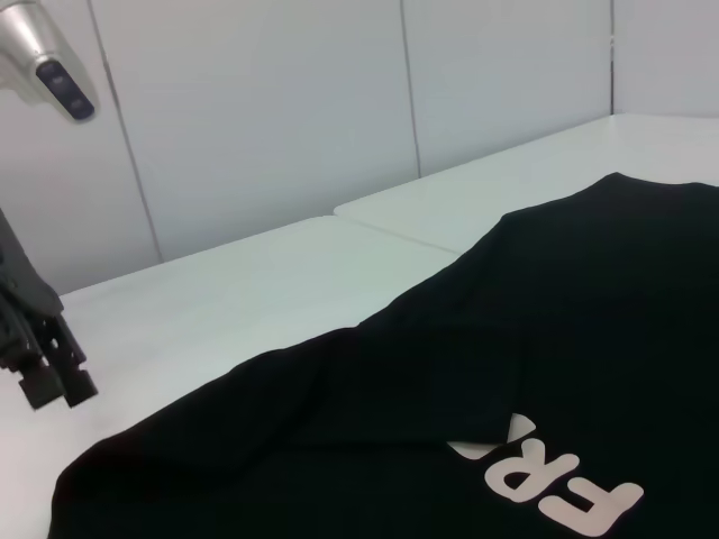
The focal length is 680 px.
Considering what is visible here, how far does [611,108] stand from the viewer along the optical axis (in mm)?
1172

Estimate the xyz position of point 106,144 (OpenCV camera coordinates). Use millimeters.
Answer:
(-304, -148, 800)

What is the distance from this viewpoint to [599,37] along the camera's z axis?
3.650 feet

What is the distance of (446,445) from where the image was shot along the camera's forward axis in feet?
1.280

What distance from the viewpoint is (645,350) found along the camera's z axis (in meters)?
0.459

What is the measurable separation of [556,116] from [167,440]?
893 mm

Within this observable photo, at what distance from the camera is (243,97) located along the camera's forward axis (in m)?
0.863

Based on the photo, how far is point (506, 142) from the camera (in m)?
1.087

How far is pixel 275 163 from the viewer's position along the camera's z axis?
2.974ft

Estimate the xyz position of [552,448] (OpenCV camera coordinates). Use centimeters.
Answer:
(10.2, 9.8, 37.6)

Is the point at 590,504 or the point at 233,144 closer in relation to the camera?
the point at 590,504

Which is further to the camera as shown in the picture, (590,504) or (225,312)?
(225,312)

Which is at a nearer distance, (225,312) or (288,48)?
(225,312)

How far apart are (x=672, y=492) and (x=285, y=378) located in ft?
0.829

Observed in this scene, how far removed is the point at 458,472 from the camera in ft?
1.208

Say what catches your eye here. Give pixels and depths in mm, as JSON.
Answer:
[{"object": "pale panelled wall", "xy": [281, 112], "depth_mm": 892}, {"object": "shirt", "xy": [506, 359], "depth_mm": 470}]

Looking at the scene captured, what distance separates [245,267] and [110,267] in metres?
0.197

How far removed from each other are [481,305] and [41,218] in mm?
528
